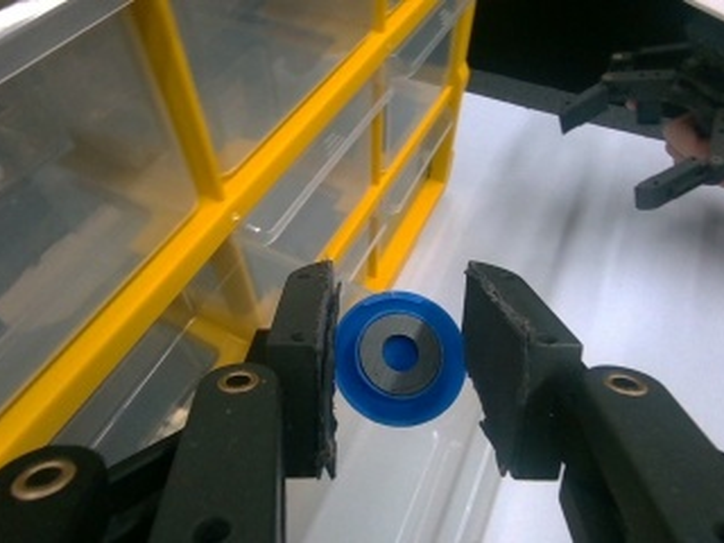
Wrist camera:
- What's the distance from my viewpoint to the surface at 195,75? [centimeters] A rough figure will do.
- 13 centimeters
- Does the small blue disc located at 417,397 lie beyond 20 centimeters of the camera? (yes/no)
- No
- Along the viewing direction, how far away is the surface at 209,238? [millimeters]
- 158 millimeters
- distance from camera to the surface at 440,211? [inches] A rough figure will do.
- 18 inches
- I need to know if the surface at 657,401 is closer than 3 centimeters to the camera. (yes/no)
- No
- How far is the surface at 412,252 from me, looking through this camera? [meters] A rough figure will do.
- 0.42 meters
